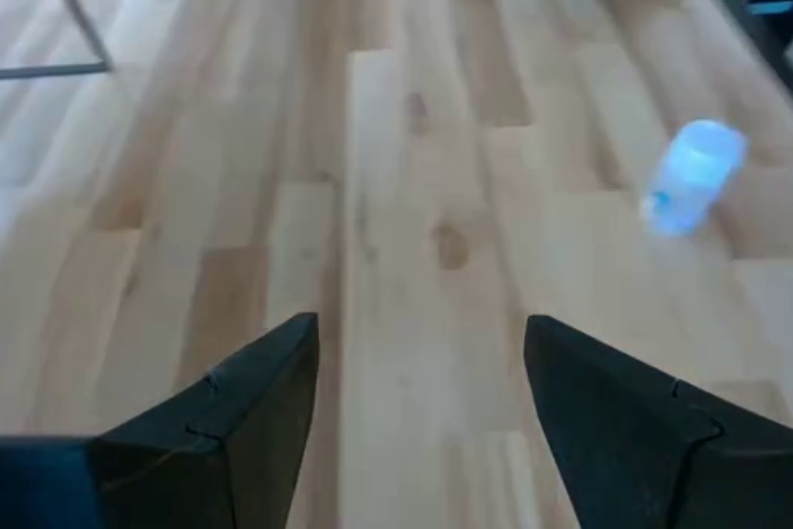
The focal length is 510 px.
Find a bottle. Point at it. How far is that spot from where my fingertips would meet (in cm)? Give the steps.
Where the fingertips would meet: at (432, 339), depth ~ 11.0 cm
Bottle: at (704, 159), depth ~ 25.2 cm
Ahead = object depth - fingertip depth = 25.2 - 11.0 = 14.2 cm
Right of the fingertips ~ 14.9 cm
Down from the fingertips ~ -6.5 cm
Total distance = sqrt(ahead**2 + right**2 + down**2) = sqrt(14.2**2 + 14.9**2 + (-6.5)**2) = 21.6 cm
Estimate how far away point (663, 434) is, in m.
0.064
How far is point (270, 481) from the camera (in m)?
0.073
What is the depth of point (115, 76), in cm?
41.8
